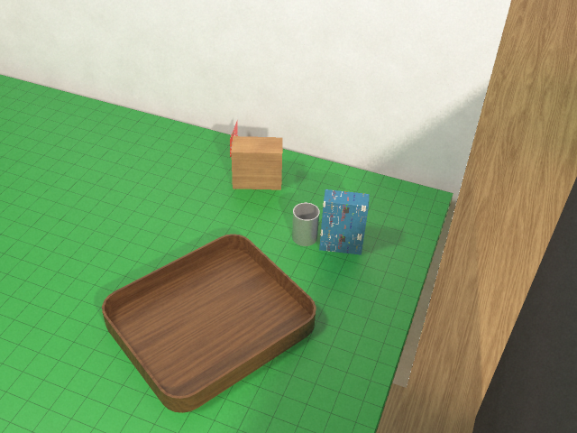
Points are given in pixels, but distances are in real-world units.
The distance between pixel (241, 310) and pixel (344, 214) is 24.1cm.
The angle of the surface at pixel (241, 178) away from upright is 0 deg.
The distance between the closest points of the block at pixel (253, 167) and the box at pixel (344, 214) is 15.4cm.
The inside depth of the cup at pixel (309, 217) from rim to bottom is 6.0cm.
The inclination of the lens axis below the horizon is 43 deg.
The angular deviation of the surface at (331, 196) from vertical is 90 deg.
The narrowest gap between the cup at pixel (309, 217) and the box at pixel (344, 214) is 0.6cm.
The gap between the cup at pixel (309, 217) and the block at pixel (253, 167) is 11.8cm.
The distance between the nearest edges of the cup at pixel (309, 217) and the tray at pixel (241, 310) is 8.4cm.
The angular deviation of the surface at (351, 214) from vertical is 0 deg.
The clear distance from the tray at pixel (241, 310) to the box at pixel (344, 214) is 10.7cm.
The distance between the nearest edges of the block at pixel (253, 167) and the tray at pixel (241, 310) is 16.9cm.
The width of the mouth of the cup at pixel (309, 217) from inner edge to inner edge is 4.4cm.
